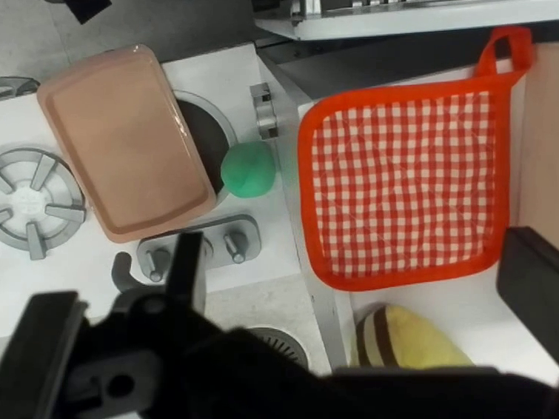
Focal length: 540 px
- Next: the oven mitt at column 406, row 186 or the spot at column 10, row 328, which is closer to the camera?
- The oven mitt at column 406, row 186
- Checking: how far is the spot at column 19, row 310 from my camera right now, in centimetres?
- 71.3 centimetres
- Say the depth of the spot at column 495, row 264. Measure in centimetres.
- 30.5 centimetres
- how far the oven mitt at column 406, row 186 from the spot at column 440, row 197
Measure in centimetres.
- 2.0 centimetres
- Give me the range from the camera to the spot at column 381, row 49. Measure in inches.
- 16.6 inches
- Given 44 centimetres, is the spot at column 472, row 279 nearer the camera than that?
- Yes
